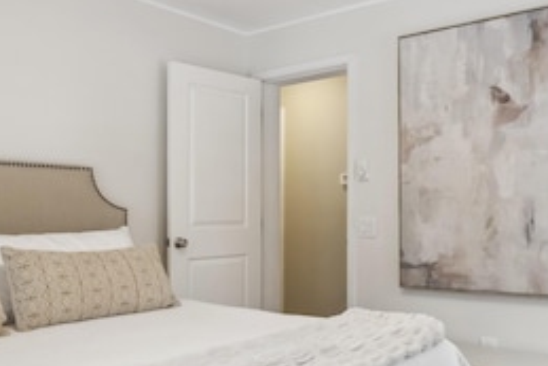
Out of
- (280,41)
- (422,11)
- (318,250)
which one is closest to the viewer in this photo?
(422,11)

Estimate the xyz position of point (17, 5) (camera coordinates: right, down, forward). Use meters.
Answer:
(-1.25, -0.87, 3.25)

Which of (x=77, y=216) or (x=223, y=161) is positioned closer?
(x=77, y=216)

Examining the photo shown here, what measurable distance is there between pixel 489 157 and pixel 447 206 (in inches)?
13.9

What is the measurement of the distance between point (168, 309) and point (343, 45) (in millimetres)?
2039

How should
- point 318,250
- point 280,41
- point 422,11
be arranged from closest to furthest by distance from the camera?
1. point 422,11
2. point 280,41
3. point 318,250

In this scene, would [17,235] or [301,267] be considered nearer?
[17,235]

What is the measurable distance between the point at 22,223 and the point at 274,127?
1868mm

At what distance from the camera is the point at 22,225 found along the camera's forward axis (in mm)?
3131

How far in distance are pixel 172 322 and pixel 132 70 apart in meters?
1.80

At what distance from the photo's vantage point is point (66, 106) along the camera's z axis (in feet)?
11.2

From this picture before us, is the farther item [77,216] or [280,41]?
[280,41]

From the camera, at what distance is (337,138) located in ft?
17.0

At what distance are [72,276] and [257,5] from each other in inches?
83.8

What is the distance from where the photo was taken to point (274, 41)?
14.2 ft

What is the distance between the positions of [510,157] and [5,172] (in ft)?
8.27

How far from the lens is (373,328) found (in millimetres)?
1984

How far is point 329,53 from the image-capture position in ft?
13.1

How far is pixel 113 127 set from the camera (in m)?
3.62

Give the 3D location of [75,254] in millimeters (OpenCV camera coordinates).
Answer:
(-838, 318, 2690)

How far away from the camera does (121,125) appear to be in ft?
12.0

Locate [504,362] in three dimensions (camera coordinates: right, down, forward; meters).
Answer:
(1.11, 0.86, 2.76)

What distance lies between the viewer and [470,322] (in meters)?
3.23
